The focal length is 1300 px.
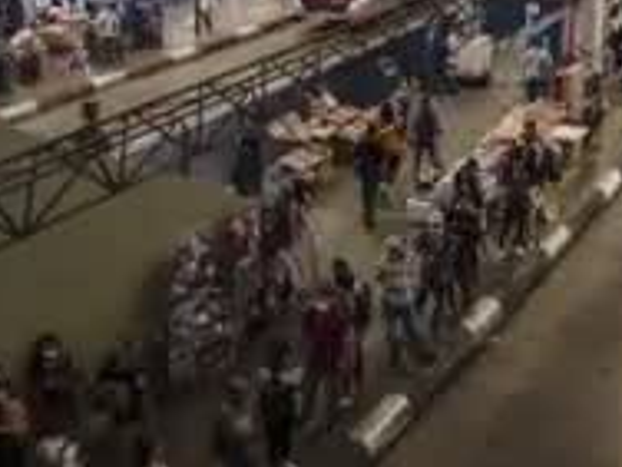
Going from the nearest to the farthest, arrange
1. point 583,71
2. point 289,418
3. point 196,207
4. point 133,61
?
point 289,418, point 196,207, point 583,71, point 133,61

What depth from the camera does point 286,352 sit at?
12.5 metres

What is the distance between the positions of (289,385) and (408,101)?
12694 mm

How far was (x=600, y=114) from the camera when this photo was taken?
79.0 ft

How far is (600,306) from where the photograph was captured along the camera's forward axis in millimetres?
16734

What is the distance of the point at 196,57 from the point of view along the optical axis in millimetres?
31025

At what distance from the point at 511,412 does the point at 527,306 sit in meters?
3.01

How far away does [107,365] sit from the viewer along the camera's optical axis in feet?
44.5

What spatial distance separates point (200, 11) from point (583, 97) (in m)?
13.3

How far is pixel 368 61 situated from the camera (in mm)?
25905

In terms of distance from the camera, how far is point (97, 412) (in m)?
13.4

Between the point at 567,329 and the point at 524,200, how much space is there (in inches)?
101

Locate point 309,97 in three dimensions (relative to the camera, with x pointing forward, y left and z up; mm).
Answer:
(24212, 0, 2513)

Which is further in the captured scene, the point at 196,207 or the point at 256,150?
the point at 256,150

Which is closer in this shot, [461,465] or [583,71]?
[461,465]

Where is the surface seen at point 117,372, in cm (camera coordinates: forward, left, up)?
(1352, 193, -141)

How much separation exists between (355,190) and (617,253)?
16.2 ft

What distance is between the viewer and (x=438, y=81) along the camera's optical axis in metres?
27.9

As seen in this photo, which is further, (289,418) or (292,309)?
(292,309)

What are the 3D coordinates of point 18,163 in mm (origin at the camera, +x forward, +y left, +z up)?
(12366, 2665, 643)

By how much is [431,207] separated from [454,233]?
2011 mm

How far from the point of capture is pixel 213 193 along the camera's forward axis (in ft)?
49.8

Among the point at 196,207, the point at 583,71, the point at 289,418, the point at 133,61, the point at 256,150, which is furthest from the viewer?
the point at 133,61
